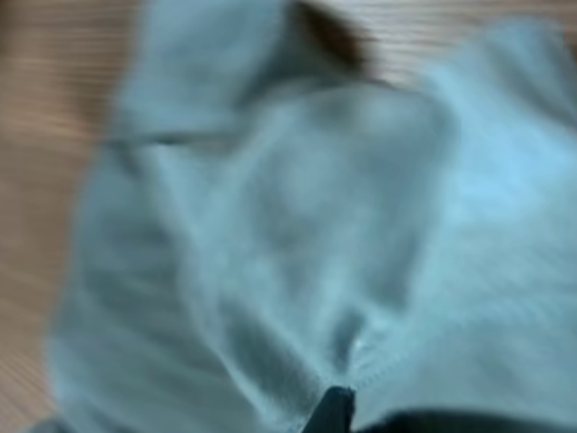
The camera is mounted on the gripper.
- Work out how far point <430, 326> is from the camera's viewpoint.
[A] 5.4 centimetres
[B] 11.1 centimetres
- B
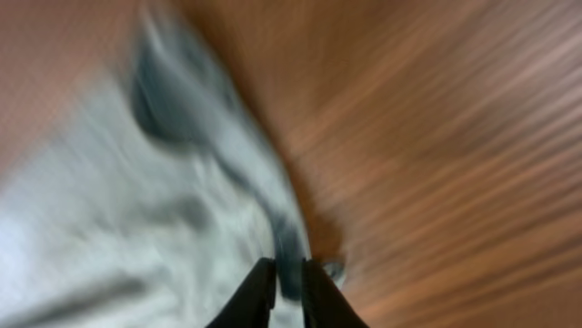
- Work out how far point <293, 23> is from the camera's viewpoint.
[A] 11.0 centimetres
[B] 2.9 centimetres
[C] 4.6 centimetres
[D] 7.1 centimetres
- A
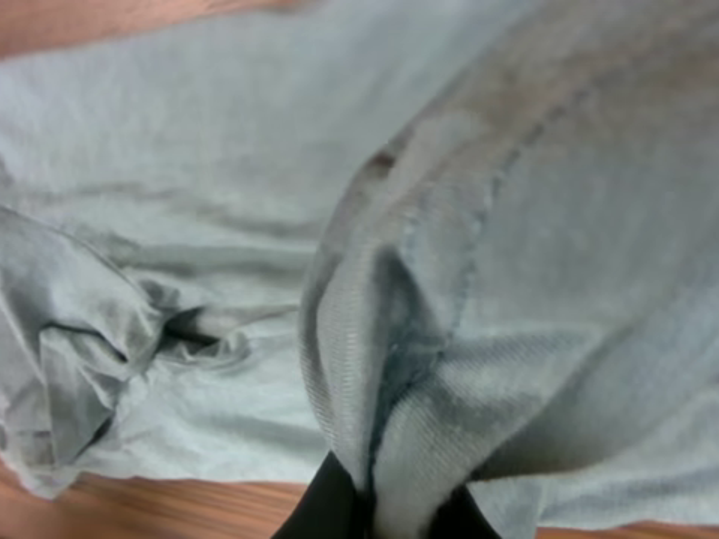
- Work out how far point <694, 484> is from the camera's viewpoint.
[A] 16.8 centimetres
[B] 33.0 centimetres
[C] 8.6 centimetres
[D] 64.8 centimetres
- A
